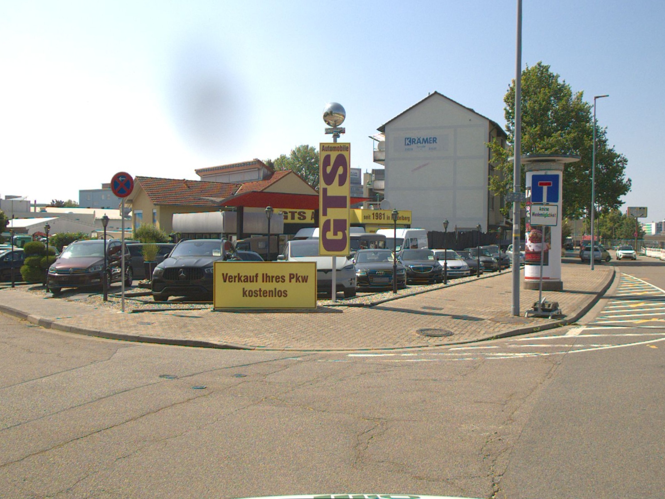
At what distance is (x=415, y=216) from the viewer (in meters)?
65.1

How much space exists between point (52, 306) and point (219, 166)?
155 feet

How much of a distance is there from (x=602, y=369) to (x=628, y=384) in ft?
3.50

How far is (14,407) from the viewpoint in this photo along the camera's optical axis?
6620mm

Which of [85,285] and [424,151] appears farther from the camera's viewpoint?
[424,151]

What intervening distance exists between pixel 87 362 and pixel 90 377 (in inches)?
52.4

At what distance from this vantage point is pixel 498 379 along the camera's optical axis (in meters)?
8.25

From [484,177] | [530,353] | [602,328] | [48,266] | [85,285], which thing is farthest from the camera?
[484,177]

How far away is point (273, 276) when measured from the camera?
1545 cm

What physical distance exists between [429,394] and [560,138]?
55.0 m

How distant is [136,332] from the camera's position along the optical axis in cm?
1256

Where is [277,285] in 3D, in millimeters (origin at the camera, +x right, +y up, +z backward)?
(-1265, -798, -15489)

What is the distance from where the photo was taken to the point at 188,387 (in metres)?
7.72

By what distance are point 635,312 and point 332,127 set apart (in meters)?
8.59

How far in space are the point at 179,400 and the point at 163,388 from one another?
2.77 ft

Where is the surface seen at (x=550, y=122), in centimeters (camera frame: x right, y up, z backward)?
(2037, 1126, -6266)

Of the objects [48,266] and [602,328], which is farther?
[48,266]

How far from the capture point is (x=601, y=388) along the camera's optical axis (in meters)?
7.49

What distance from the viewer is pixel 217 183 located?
5921 cm

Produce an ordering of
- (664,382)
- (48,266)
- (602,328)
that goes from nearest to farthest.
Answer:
(664,382), (602,328), (48,266)

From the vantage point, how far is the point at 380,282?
897 inches

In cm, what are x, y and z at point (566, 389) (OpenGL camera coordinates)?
(260, -148, -749)

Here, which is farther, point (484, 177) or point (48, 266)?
point (484, 177)
